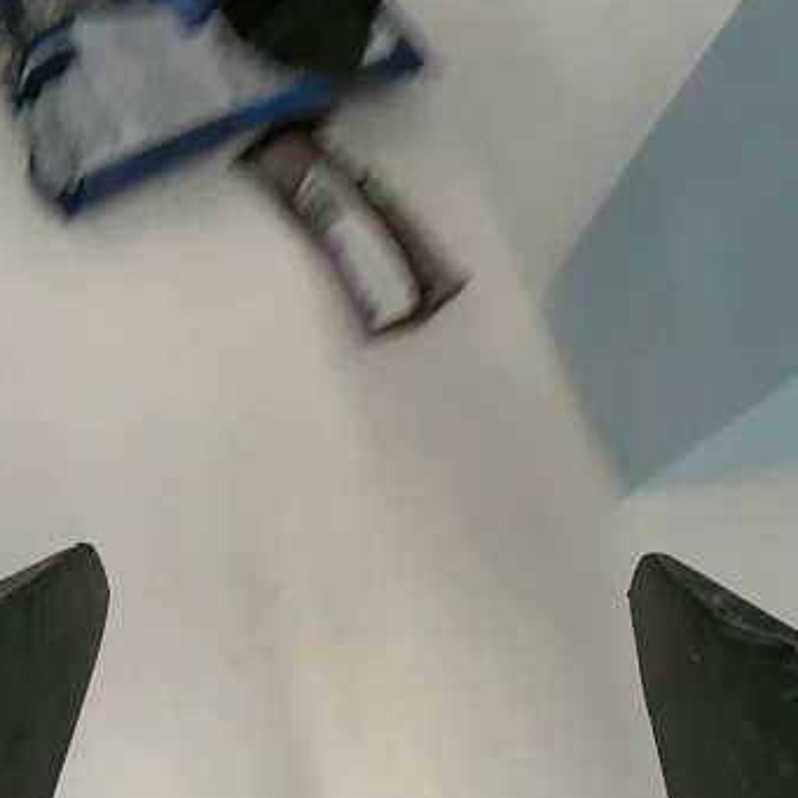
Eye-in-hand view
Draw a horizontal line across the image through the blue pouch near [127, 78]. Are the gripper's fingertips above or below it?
below
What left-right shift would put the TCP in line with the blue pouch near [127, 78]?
left 0.124 m
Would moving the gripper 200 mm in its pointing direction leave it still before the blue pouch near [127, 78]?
yep
